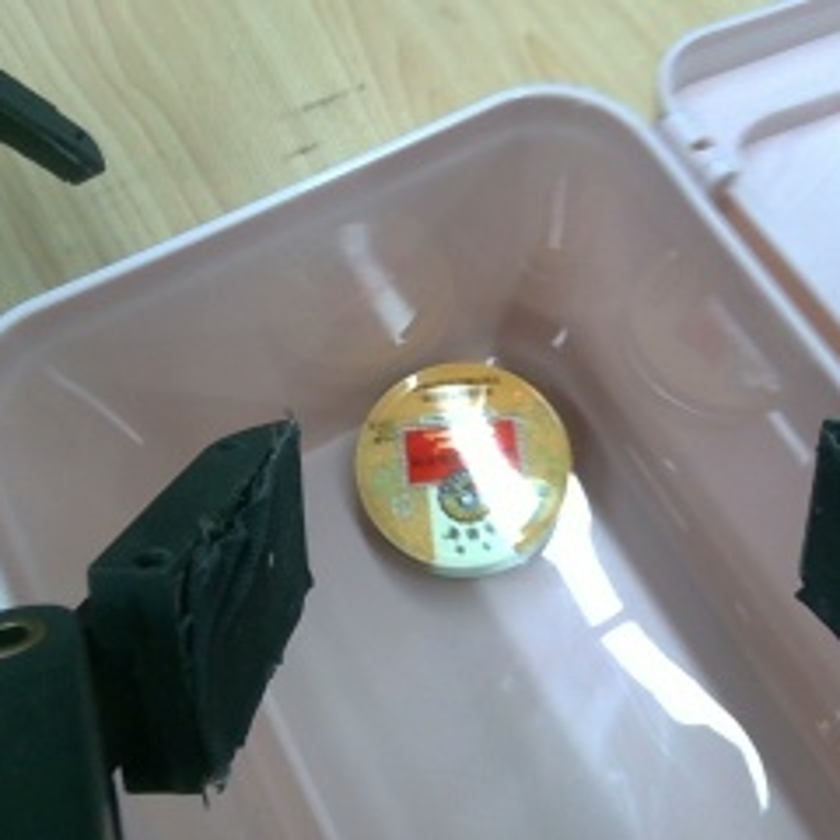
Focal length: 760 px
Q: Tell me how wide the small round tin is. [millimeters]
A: 67 mm.
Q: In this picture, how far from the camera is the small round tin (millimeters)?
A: 245 mm.
